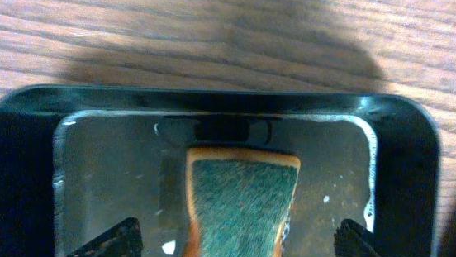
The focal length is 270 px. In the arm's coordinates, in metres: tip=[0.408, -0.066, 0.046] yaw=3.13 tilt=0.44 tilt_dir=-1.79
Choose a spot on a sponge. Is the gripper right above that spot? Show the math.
Sponge: pixel (241, 179)
Spot straight below the gripper: (233, 216)
Offset right in the image ~ 0.004 m
Offset up in the image ~ 0.016 m
Image right, in the arm's axes = (cos(yaw), sin(yaw)) = (cos(3.13), sin(3.13)) = (-1.000, 0.012)
Image up, in the arm's axes = (-sin(yaw), cos(yaw)) = (-0.012, -1.000)
Move = offset right * image right + offset up * image up = 0.004 * (-1.000, 0.012) + 0.016 * (-0.012, -1.000) = (-0.004, -0.016) m
Target = tip + move = (0.408, -0.066) + (-0.004, -0.016) = (0.404, -0.082) m
Distance to move = sqrt((-0.004)**2 + (-0.016)**2) = 0.016 m
Lined up (within 0.02 m)? 0.016 < 0.02, so yes
